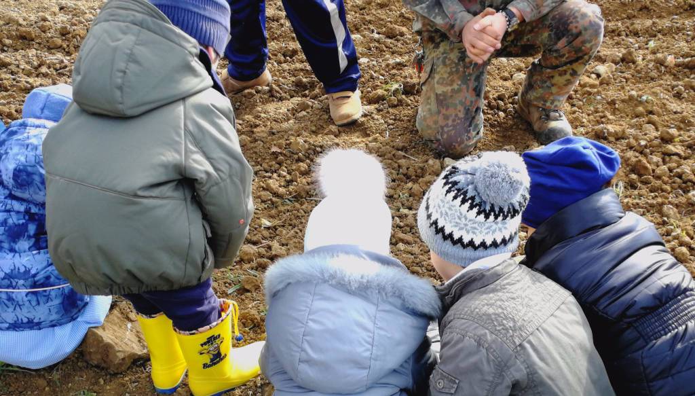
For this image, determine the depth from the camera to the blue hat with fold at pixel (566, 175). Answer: 160 cm
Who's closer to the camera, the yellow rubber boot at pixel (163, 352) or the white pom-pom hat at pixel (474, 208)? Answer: the white pom-pom hat
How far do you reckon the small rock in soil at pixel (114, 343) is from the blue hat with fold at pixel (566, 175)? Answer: 109 cm
